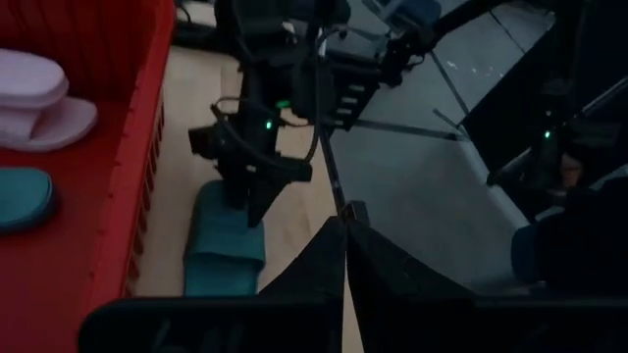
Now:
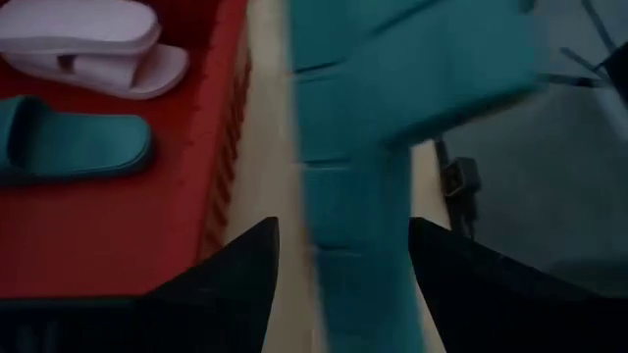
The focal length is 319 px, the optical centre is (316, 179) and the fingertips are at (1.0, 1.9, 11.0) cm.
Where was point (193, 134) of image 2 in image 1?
[112, 188]
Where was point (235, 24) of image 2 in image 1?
[154, 91]
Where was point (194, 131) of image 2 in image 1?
[113, 186]
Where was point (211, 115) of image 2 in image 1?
[133, 171]
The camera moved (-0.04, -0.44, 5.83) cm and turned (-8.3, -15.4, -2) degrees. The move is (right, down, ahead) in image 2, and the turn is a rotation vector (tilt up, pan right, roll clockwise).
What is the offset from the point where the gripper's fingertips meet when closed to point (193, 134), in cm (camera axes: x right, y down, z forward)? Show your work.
Match in image 1: (112, 188)
Lens distortion: small, but the parallax is too slight for a reliable depth
Depth ≈ 23.2 cm
Right of the camera = (x - centre x) · depth / focal length = (193 - 316) · 23.2 / 319 = -8.9 cm
Down from the camera = (y - centre y) · depth / focal length = (134 - 179) · 23.2 / 319 = -3.3 cm
Offset = (right, down, depth) - fingertips = (-8.9, -3.3, 23.2) - (1.0, 1.9, 11.0) = (-9.9, -5.2, 12.2) cm
Is that point where the fingertips would close? no
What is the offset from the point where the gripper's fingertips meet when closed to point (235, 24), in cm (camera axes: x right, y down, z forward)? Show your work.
Match in image 1: (154, 91)
Lens distortion: small, but the parallax is too slight for a reliable depth
Depth ≈ 28.0 cm
Right of the camera ≈ -7.2 cm
Down from the camera ≈ -13.8 cm
Offset = (right, down, depth) - fingertips = (-7.2, -13.8, 28.0) - (1.0, 1.9, 11.0) = (-8.2, -15.7, 17.0) cm
Is that point where the fingertips would close? no
